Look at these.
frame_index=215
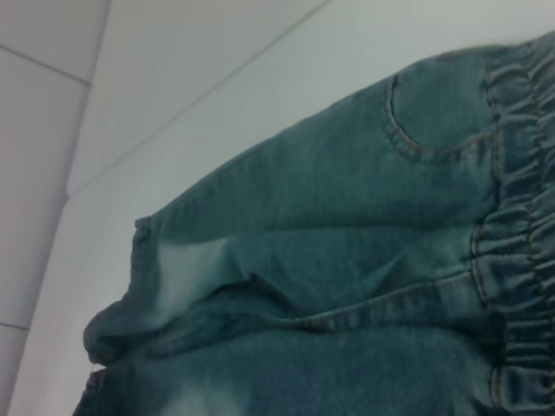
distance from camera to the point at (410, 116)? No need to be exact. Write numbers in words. Thirty-eight centimetres
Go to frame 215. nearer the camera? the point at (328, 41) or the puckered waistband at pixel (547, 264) The puckered waistband at pixel (547, 264)
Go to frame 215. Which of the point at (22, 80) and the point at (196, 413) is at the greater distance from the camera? The point at (22, 80)
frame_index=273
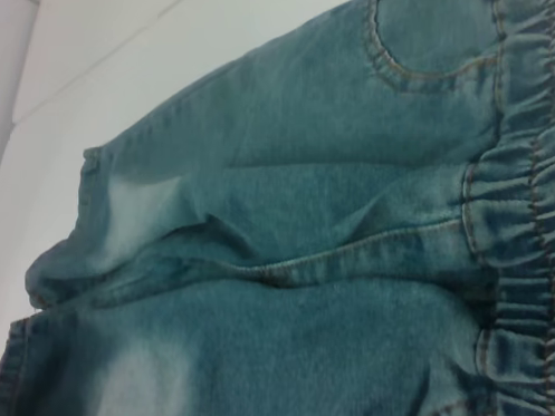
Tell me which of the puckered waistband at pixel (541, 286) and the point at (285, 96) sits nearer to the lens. The puckered waistband at pixel (541, 286)
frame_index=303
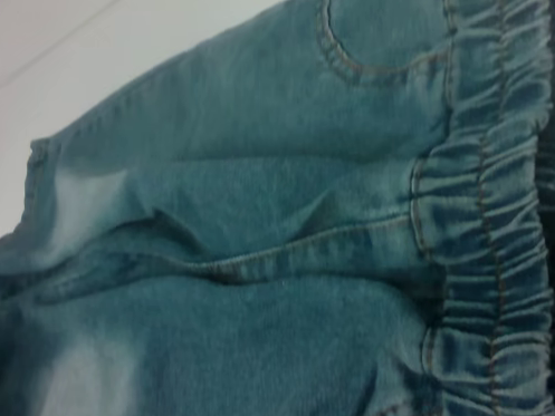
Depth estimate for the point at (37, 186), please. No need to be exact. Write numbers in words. Fifty-eight centimetres
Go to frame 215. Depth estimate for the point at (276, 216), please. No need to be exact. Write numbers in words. Forty-eight centimetres
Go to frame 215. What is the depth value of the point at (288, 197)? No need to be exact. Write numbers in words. Forty-seven centimetres
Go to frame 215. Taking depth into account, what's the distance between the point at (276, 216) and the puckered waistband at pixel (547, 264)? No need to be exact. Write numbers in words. Twenty-three centimetres
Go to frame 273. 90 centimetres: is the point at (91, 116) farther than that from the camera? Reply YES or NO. NO
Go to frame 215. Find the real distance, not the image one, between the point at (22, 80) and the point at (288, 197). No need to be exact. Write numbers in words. Seventy centimetres
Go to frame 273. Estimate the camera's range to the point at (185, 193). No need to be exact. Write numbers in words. Forty centimetres
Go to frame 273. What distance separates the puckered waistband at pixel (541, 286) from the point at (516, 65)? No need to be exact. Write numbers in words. Nine centimetres
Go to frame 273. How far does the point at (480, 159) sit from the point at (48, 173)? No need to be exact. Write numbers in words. Fifty-eight centimetres
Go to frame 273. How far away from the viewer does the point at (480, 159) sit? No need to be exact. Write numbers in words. Twenty-five centimetres
